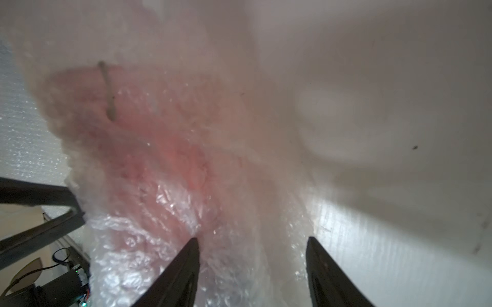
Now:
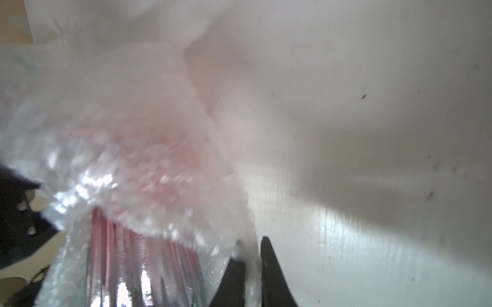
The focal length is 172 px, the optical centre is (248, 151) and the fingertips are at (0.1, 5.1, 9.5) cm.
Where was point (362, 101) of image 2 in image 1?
[413, 150]
